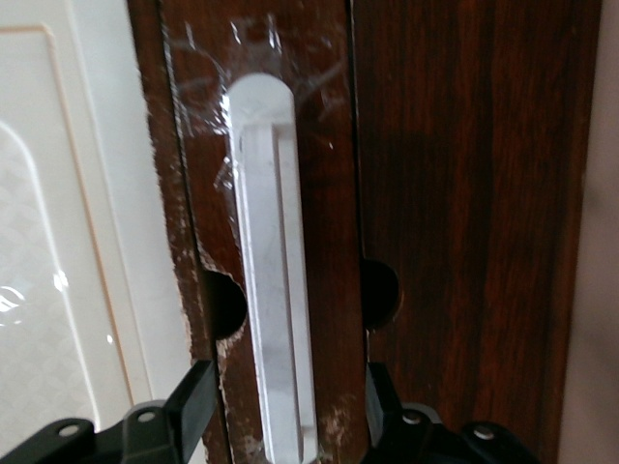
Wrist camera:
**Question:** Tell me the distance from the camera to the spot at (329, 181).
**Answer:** Around 18.3 cm

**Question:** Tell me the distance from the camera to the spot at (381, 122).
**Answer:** Around 17.8 cm

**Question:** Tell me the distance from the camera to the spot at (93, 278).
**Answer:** Around 20.0 cm

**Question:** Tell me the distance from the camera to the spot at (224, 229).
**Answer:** Around 18.6 cm

